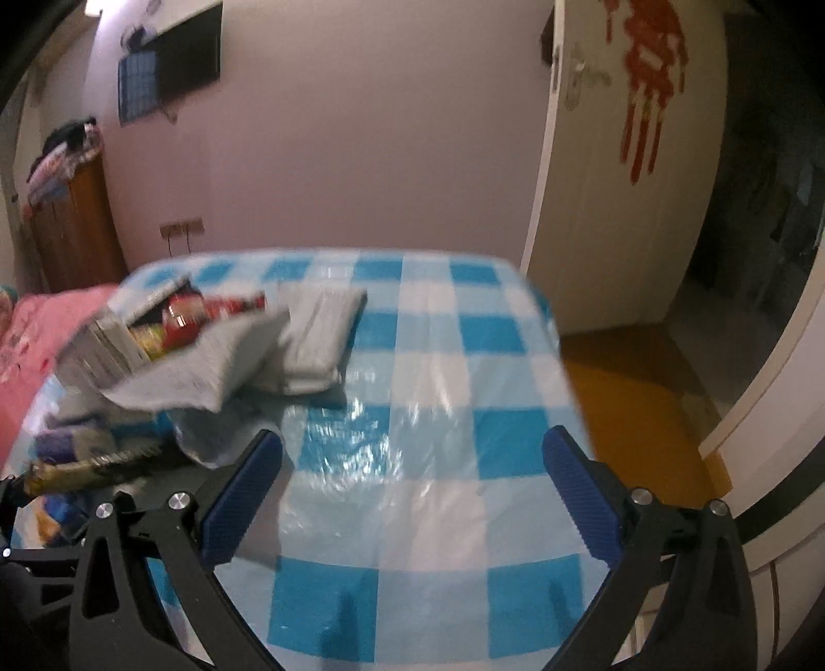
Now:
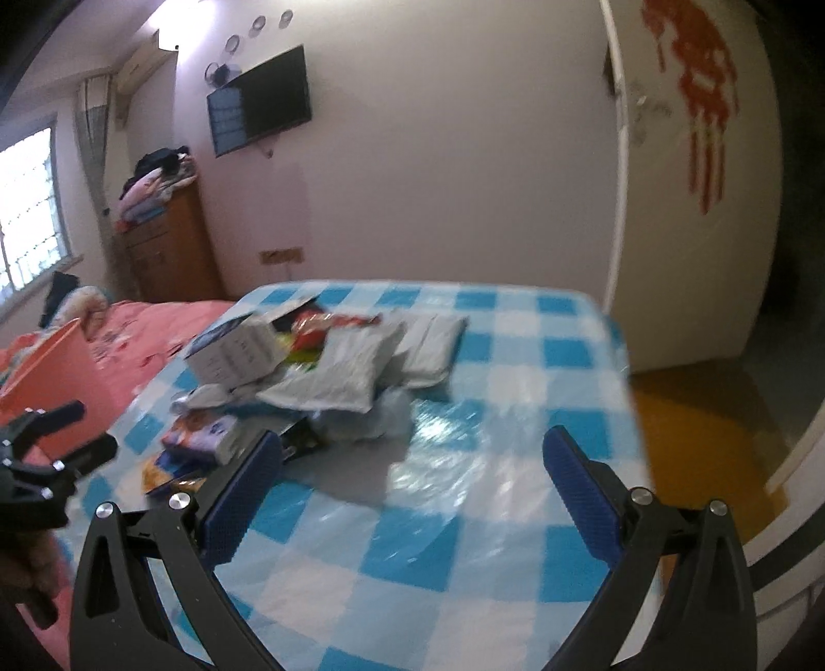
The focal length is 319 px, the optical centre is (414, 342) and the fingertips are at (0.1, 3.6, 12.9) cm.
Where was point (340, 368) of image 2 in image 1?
[197, 362]
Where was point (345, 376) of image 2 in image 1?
[201, 370]
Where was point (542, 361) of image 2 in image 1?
[460, 344]
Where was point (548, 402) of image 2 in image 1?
[472, 399]
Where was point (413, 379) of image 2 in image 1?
[297, 377]
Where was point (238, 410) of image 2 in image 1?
[95, 416]
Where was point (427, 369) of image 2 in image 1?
[314, 363]
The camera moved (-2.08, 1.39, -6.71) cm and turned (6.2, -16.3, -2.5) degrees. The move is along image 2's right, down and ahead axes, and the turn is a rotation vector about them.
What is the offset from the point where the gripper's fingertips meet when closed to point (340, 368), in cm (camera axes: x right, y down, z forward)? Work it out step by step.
In image 1: (197, 362)
Lens distortion: too large to triangulate
Depth ≈ 23.8 cm
Right of the camera ≈ -5.7 cm
Down from the camera ≈ 2.0 cm
Offset = (right, down, depth) - fingertips = (-5.7, 2.0, 23.8) - (0.1, 3.6, 12.9) = (-5.8, -1.6, 10.9) cm
Would closing now pinch that exact spot? no
